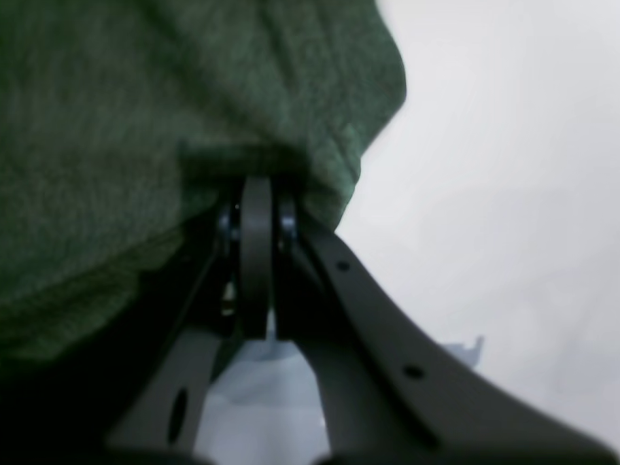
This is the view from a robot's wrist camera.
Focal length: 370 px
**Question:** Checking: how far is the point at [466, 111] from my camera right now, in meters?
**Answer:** It's 0.118 m away.

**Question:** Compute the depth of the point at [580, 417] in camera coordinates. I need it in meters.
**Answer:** It's about 0.182 m away.

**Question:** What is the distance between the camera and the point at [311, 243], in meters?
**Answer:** Approximately 0.091 m.

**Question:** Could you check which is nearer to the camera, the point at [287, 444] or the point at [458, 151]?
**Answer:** Looks like the point at [458, 151].

